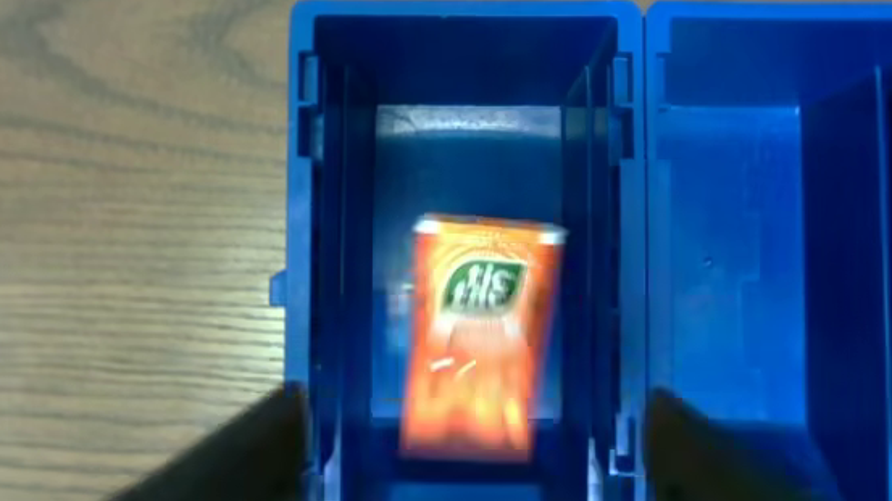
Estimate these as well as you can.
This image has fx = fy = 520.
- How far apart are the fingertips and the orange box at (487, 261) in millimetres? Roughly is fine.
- 93 mm.
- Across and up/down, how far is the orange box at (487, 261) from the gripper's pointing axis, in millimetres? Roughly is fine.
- 2 mm right; 20 mm down.
